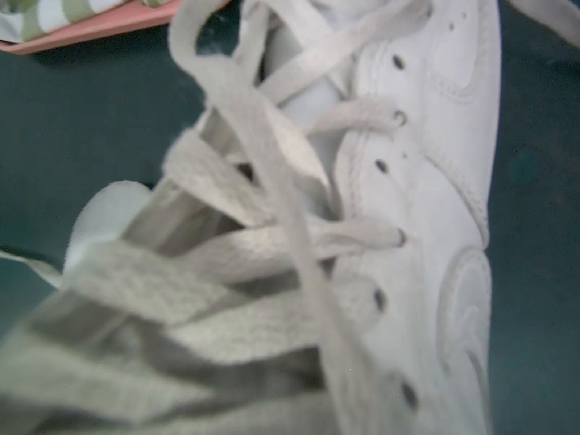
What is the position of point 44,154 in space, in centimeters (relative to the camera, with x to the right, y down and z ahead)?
(-19.4, -4.6, 18.4)

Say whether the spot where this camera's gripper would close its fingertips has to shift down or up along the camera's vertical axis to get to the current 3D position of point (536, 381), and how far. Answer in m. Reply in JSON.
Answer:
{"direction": "down", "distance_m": 0.020}

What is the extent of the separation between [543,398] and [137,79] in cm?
27.6

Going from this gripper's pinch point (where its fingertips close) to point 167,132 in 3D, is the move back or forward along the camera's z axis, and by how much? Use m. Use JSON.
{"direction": "forward", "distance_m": 0.060}

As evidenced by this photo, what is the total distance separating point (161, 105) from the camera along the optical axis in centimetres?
15.6

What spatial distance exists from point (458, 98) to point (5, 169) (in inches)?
12.46

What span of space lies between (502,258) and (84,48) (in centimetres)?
28.5

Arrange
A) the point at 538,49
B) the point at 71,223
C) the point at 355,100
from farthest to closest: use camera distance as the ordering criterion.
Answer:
1. the point at 71,223
2. the point at 538,49
3. the point at 355,100

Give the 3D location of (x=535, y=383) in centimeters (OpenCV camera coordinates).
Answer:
(11.1, 7.1, 11.6)

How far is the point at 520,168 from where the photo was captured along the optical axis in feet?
0.370

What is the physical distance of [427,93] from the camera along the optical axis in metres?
0.072

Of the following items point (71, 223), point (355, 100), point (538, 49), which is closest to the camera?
point (355, 100)

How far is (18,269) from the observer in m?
0.197

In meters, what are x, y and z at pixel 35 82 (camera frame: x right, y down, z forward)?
(-0.201, -0.099, 0.183)

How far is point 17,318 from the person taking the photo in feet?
0.656

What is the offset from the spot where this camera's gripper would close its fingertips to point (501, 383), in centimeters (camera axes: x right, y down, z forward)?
(10.2, 2.3, 2.3)

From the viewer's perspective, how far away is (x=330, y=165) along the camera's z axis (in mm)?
60

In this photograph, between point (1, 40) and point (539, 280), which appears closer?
point (539, 280)

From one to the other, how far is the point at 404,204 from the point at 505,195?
0.088 m

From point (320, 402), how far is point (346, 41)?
7.3 cm

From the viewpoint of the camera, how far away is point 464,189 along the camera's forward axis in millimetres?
77

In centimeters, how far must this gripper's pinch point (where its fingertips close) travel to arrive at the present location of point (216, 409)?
5.9

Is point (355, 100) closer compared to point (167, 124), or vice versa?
point (355, 100)

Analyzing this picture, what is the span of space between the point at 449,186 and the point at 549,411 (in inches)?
4.76

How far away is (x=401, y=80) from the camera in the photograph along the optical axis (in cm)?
6.7

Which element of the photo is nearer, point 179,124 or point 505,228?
point 505,228

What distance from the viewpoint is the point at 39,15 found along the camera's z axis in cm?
15.7
